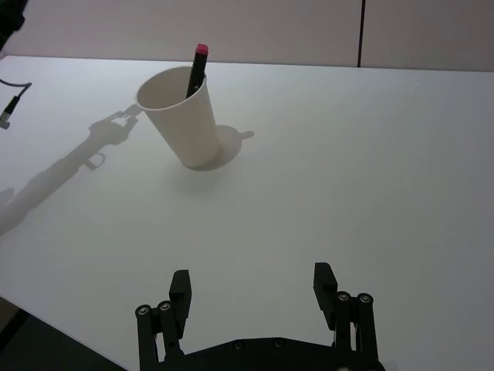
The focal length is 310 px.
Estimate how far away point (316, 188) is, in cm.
37.2
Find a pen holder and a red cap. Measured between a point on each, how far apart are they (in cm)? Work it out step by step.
Pen holder: at (184, 121), depth ≈ 35.4 cm
Red cap: at (201, 49), depth ≈ 33.8 cm
Difference across the image ≈ 8.0 cm
Depth difference = 35.4 - 33.8 = 1.6 cm
Distance = √(difference across the image² + depth difference²) = √(8.0² + 1.6²) = 8.2 cm
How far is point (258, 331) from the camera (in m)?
0.283
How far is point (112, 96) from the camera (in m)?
0.611
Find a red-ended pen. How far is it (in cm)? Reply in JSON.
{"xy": [196, 77], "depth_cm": 35.7}
